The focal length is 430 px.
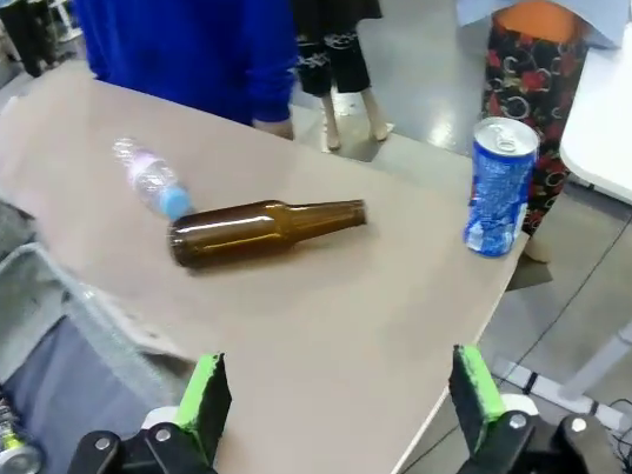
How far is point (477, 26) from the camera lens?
2667 mm

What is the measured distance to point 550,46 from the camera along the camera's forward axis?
65.8 cm

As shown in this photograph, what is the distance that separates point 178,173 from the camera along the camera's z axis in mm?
545

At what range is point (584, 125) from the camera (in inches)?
18.95

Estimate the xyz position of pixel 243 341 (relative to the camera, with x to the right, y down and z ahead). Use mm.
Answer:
(-66, 93, 368)

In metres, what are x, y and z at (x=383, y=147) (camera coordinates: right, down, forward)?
(0.307, -0.412, 1.903)

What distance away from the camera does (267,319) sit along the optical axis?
380mm

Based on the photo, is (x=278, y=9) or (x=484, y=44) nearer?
(x=278, y=9)

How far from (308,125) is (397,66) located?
75.7cm

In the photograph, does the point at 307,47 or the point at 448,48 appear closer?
the point at 307,47

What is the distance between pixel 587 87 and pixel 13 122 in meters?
1.187

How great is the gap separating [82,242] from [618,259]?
165.8cm

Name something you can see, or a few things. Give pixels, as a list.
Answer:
- basket (84, 313)

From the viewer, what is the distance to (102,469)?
0.077 metres

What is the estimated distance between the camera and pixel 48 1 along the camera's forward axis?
362.2cm

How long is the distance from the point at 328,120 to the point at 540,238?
43.16 inches

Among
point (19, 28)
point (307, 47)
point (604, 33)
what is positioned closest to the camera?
point (604, 33)

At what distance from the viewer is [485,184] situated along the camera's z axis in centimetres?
32.1
